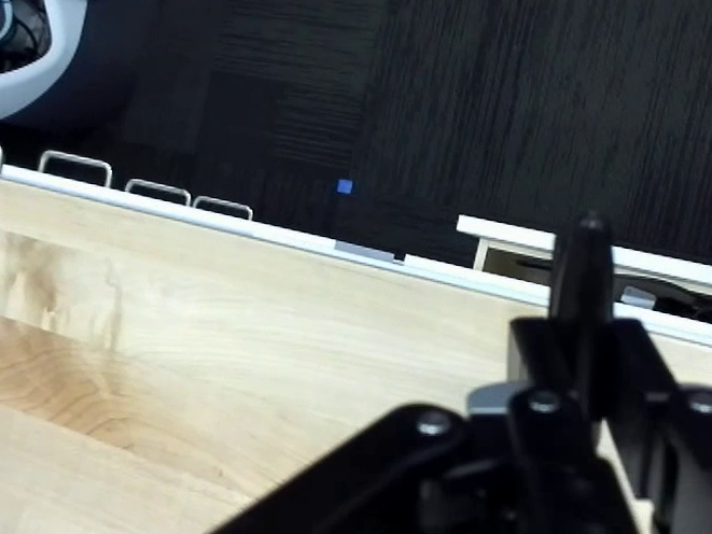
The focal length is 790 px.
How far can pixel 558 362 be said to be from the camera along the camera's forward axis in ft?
0.47

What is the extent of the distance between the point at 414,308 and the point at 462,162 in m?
0.98

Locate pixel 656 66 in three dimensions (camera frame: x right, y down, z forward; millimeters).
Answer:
(449, -301, 1152)

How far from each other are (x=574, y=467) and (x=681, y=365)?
19.8 cm

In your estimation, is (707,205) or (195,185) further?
(195,185)

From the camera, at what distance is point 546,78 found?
1222 millimetres

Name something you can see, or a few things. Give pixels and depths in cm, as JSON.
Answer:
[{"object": "dark pen", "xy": [583, 271], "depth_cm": 15.5}]

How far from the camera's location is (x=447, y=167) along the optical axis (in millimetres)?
1280

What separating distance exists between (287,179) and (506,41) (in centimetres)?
43.8

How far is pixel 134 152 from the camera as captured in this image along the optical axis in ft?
5.02

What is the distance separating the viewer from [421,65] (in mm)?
1310

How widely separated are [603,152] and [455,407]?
37.68 inches

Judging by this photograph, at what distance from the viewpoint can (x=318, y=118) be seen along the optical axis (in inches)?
54.30

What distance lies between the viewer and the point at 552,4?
48.27 inches

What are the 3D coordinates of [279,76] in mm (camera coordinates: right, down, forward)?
(-130, -331, 1413)

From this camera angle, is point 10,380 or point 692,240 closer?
point 10,380

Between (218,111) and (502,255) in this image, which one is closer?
(502,255)

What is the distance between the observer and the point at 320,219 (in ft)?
4.48
